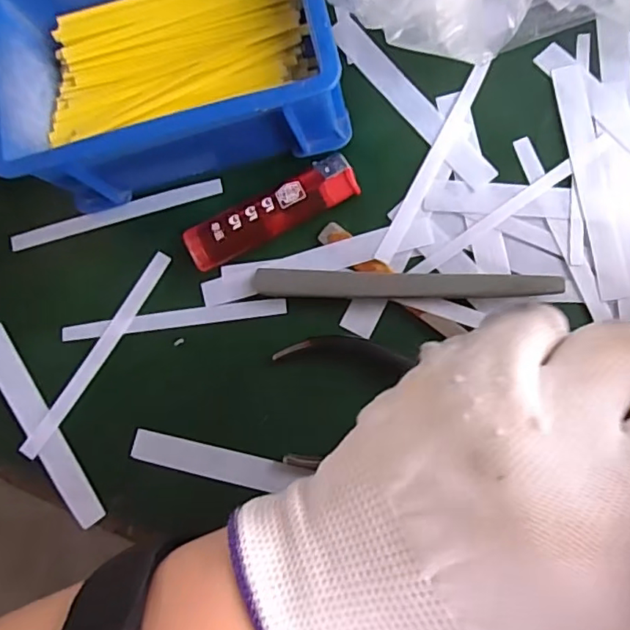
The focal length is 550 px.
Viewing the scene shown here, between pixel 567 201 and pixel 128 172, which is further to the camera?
pixel 128 172

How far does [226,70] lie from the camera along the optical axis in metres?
0.253

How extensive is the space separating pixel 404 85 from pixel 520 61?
54mm

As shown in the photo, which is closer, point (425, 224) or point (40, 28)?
point (425, 224)

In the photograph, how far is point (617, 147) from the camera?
9.13 inches

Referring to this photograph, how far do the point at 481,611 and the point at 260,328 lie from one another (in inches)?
6.52

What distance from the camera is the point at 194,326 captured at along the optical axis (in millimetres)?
266

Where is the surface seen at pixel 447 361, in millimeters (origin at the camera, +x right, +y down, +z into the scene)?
(33, 11, 131)

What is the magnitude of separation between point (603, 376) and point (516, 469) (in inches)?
1.18

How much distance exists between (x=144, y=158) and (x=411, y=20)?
135 millimetres

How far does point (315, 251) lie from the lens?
25.3 cm

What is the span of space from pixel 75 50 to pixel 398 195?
16.3 cm

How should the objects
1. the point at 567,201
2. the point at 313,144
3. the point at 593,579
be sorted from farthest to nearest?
the point at 313,144 → the point at 567,201 → the point at 593,579

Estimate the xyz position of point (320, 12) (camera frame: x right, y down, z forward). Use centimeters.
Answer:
(0.3, -11.7, 21.4)

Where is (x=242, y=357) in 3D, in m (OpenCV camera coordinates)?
(-0.032, 0.019, 0.254)

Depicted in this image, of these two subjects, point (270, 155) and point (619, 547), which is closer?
point (619, 547)

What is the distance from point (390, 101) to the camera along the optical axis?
259 mm

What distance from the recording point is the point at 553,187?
23.5cm

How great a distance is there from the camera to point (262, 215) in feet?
0.832

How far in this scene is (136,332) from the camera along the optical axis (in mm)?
269

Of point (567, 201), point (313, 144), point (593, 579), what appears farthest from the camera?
point (313, 144)

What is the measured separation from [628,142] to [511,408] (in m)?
0.181

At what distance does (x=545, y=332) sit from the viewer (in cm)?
12.8
